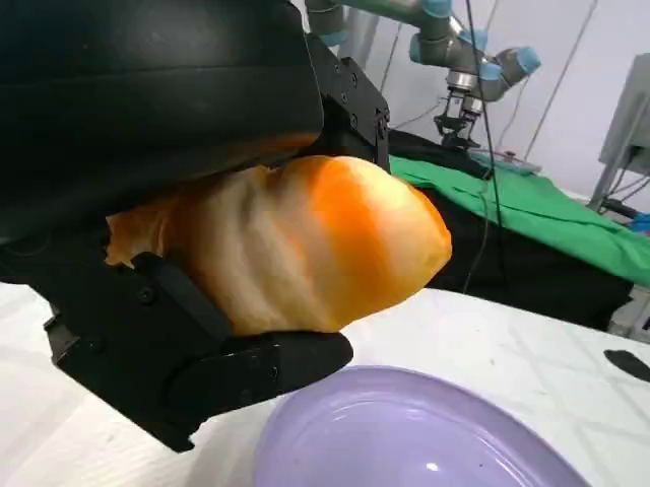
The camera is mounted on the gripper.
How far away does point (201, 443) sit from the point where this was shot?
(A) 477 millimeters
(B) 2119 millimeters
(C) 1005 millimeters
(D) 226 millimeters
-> (D)
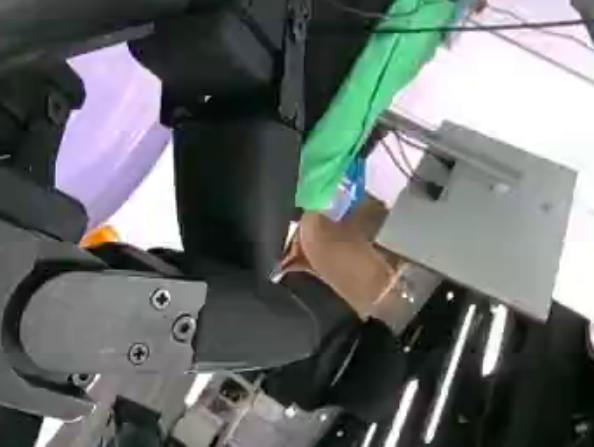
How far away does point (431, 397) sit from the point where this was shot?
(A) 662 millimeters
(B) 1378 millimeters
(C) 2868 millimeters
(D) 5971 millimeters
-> (D)
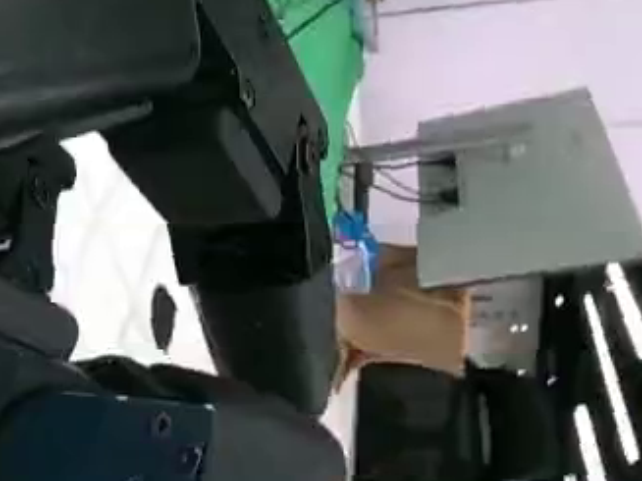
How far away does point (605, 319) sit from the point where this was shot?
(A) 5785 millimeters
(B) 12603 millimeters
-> (A)
